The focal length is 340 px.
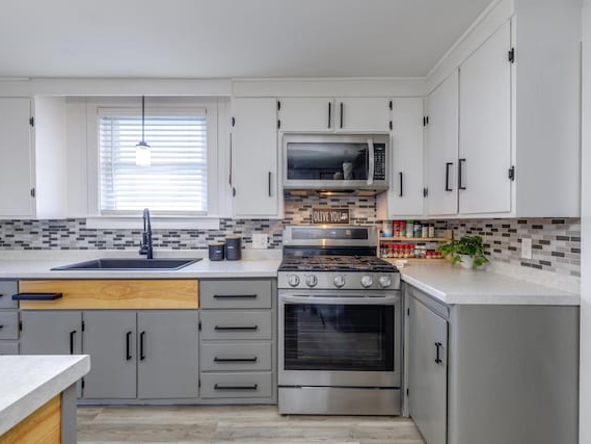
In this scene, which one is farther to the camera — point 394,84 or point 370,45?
point 394,84

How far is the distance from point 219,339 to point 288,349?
45cm

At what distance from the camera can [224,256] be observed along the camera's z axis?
2.69m

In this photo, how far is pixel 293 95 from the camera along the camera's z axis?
247 centimetres

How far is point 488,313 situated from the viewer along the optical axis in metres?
1.49

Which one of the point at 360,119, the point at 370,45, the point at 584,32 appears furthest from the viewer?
the point at 360,119

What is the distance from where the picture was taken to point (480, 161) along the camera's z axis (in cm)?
175

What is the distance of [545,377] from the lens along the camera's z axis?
1.48 m

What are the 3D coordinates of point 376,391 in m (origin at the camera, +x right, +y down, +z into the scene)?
(0.51, 1.06, 2.08)

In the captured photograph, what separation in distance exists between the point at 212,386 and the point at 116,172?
188 centimetres

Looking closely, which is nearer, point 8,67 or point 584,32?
point 584,32

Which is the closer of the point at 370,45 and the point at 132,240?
the point at 370,45

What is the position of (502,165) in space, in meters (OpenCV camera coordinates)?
(0.99, -0.27, 1.58)

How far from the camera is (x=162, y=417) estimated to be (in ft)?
6.91

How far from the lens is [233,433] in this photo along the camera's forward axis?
1.97 meters

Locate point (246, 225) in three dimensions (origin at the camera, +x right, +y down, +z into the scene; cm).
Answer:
(-41, 3, 282)

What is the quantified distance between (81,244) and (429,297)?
2.72m

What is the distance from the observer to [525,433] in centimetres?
147

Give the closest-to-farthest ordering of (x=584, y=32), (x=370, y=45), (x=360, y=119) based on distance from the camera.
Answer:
(x=584, y=32)
(x=370, y=45)
(x=360, y=119)

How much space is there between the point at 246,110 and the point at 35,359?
206 centimetres

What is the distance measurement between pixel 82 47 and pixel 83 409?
2278 millimetres

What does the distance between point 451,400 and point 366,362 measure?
0.63 meters

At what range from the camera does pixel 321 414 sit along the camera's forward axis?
211cm
